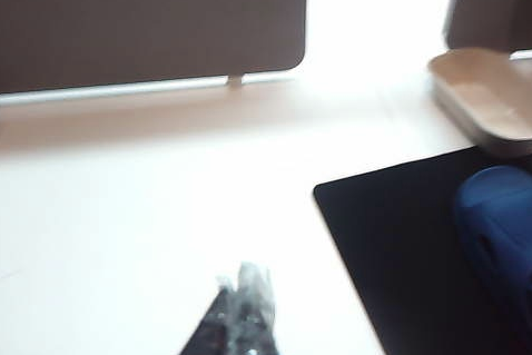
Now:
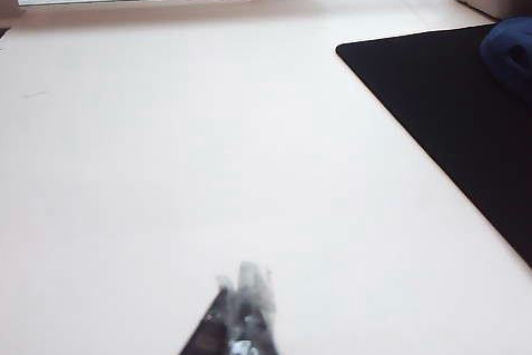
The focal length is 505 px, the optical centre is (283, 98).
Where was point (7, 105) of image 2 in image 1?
out of view
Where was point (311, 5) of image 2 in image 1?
[290, 103]
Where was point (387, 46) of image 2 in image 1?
[364, 186]
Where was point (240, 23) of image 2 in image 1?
[218, 139]
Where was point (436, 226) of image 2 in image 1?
out of view
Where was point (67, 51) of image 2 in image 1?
[42, 190]
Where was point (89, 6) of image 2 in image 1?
[63, 104]
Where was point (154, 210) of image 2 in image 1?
out of view
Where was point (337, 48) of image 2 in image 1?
[315, 189]
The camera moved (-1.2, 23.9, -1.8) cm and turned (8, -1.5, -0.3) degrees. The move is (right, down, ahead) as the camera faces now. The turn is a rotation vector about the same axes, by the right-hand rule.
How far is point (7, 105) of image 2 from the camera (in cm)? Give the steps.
Same point in image 1: out of view, so can't triangulate
Estimated depth: about 47.9 cm
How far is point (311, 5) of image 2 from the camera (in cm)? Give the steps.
Same point in image 1: (290, 103)
Lens distortion: small
Corrected for the turn = (290, 103) rotated by (-8, 1.5, 0.3) degrees = (303, 174)
Disparity in y = 174 - 5 = 169 px
Pixels from centre = 174 - 98 = 76 px
Depth = (focal length * move down - pixels from centre * move ahead) / disparity = (505 * 23.9 - 76 * (-1.8)) / 169 = (12069.5 - (-136.8)) / 169 = 12206.3 / 169 = 72.2 cm
